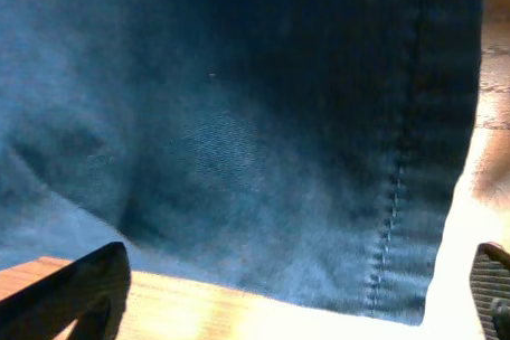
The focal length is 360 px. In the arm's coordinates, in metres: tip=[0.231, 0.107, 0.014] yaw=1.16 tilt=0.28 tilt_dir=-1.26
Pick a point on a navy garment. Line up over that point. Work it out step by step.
Navy garment: at (210, 92)
Spot straight below the gripper: (314, 210)
Gap right in the picture ≈ -0.030 m
Gap up in the picture ≈ 0.036 m
Picture right, in the arm's axes = (cos(yaw), sin(yaw)) = (cos(1.16), sin(1.16)) = (0.399, 0.917)
Picture up, in the arm's axes = (-sin(yaw), cos(yaw)) = (-0.917, 0.399)
Move = gap right × picture right + gap up × picture up = -0.030 × (0.399, 0.917) + 0.036 × (-0.917, 0.399) = (-0.045, -0.013) m
Target = tip + move = (0.231, 0.107) + (-0.045, -0.013) = (0.186, 0.094) m
Length of the move = √((-0.045)² + (-0.013)²) = 0.047 m
Lined up already (within 0.02 m)? 0.047 ≥ 0.02, so no
